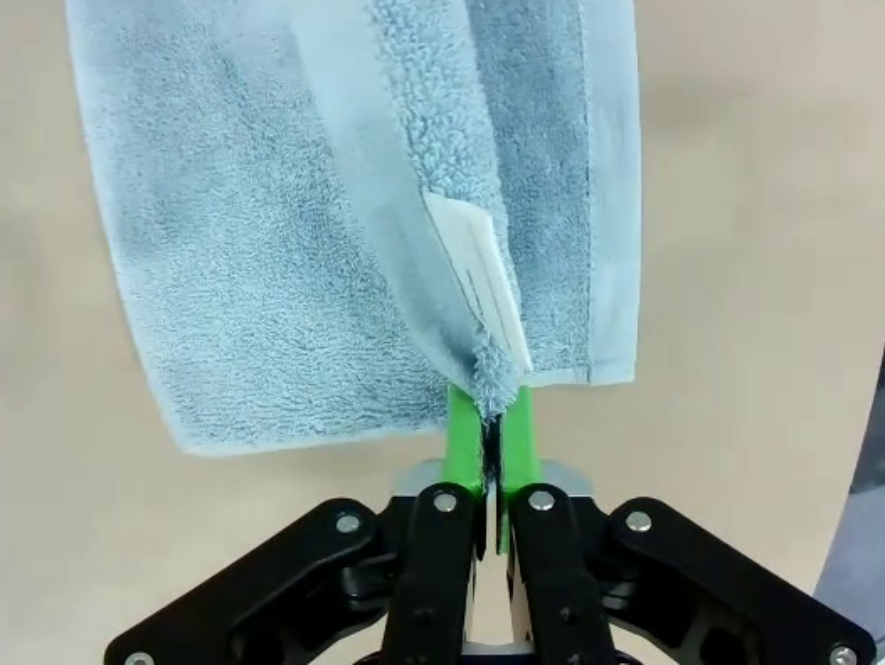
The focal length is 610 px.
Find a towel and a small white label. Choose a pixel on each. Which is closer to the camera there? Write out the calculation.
Towel: at (291, 290), depth ≈ 19.3 cm
Small white label: at (463, 226), depth ≈ 12.9 cm
Comparison: 12.9 < 19.3
Answer: small white label
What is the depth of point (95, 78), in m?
0.164
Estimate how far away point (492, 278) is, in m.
0.131
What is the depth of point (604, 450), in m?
0.225
